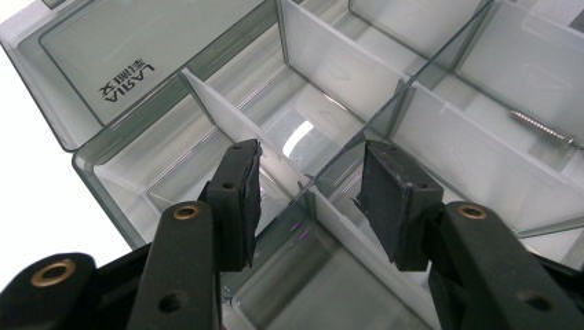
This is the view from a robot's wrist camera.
Need depth of the surface at 420,162 from the camera. In inches, please. Answer in JSON.
Answer:
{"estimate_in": 5.0}
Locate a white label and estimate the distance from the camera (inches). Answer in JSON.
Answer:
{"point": null, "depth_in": null}
Find the single screw and give the pixel. Answer in JSON.
Answer:
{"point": [544, 128]}
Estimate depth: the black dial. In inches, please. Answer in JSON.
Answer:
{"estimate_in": null}
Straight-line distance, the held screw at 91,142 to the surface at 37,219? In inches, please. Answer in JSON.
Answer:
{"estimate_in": null}
